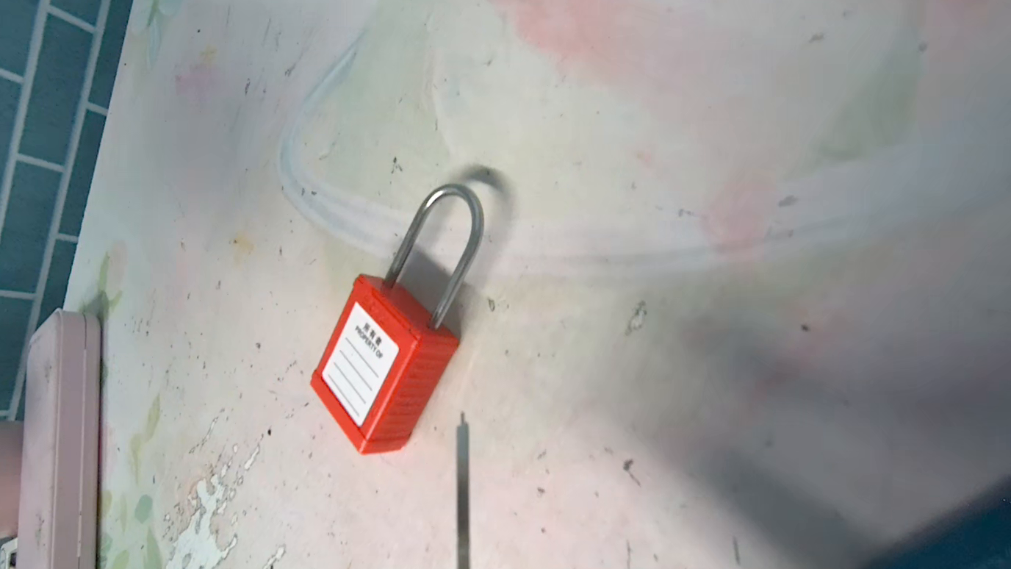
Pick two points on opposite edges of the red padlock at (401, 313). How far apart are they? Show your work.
True size ≈ 4.1 cm
Edge pixels: (351, 291), (458, 340)
Apparent size = √((458 - 351)² + (340 - 291)²) = 118 px
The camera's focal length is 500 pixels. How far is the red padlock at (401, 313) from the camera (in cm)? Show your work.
Depth = focal length × true size / apparent size = 500 × 4.1 / 118 = 17.4 cm
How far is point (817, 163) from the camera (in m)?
0.11
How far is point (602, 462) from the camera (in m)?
0.14
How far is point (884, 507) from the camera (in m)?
0.10
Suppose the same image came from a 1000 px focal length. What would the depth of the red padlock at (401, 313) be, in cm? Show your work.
Depth = focal length × true size / apparent size = 1000 × 4.1 / 118 = 34.7 cm
